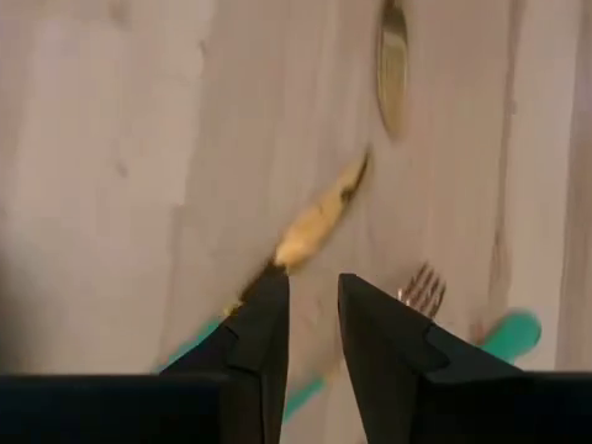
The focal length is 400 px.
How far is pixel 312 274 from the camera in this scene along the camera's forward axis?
231 mm

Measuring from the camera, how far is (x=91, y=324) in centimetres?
21.2

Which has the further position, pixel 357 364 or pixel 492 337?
pixel 492 337

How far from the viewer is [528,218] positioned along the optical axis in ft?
0.837

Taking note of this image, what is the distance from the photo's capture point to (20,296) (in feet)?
0.679

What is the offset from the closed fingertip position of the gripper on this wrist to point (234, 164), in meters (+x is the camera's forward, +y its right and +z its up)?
(0.120, -0.041, 0.053)

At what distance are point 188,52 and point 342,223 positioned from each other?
13.4cm

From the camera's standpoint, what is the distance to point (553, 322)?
0.830 feet

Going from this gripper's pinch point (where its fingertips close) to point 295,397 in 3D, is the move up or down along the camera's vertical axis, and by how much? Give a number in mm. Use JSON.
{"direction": "down", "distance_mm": 79}

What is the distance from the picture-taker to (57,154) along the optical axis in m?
0.215

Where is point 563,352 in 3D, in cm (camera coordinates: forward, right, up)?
(25.3, 16.6, -8.1)

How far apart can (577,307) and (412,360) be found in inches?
9.92

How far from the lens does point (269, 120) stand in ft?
0.768

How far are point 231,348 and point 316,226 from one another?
0.171m

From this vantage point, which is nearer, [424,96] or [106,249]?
[106,249]

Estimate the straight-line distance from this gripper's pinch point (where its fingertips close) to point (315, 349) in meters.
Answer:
0.130

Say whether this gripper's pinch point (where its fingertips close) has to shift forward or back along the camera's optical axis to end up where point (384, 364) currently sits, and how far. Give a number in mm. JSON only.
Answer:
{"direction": "back", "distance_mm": 34}

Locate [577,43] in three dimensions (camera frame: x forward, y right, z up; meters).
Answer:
(0.269, 0.185, 0.117)

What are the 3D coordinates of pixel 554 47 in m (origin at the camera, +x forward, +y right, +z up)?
(0.266, 0.168, 0.114)

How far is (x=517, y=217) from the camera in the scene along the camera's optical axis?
0.254m

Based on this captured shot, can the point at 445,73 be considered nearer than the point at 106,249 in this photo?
No

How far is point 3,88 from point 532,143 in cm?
31.6

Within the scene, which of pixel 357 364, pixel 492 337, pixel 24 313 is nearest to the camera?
pixel 357 364

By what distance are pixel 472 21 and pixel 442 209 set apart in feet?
0.402

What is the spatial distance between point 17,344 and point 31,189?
8.4cm

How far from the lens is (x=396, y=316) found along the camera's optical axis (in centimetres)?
7.9

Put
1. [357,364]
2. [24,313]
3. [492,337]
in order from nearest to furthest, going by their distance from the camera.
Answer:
[357,364]
[24,313]
[492,337]
